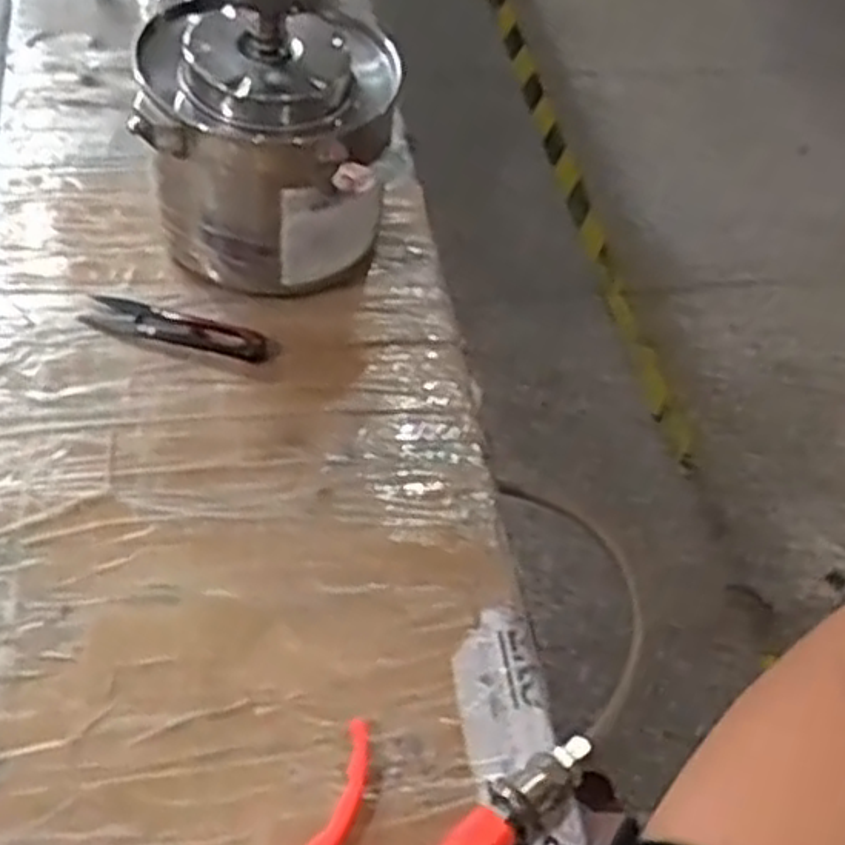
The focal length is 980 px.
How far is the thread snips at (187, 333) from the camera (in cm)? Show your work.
Opposite edges: (85, 313), (271, 354)
Physical span ≈ 10.6 cm
Apparent span = √((271 - 85)² + (354 - 313)²) = 190 px
Distance from the camera = focal length · physical span / apparent span = 980 · 10.6 / 190 = 54.7 cm
